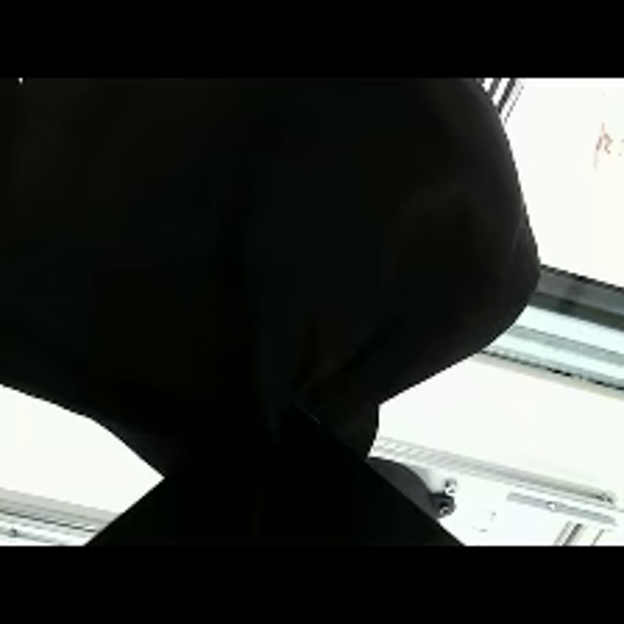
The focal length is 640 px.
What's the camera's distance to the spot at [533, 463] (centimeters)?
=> Somewhere near 45.8 cm.
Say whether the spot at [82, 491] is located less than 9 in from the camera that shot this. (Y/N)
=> N
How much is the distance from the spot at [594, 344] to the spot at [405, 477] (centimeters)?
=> 15.5 cm
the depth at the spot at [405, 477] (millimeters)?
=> I'd say 460 mm.
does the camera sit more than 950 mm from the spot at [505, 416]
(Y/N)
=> N
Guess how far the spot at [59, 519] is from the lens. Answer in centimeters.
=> The camera is 49.0 cm from the spot at [59, 519].
